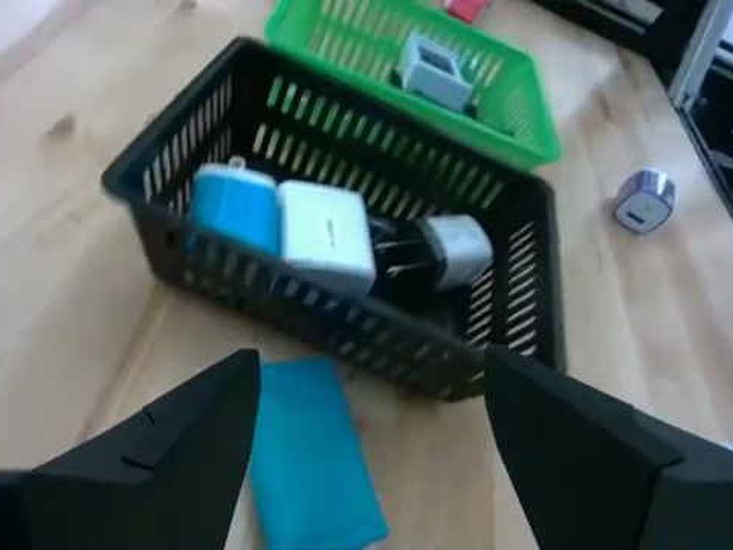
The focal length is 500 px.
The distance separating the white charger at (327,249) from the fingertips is 82 millimeters.
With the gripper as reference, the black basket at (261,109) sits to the left.
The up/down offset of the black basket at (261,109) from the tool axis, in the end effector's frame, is 52 millimeters up.
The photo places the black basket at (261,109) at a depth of 225 millimeters.
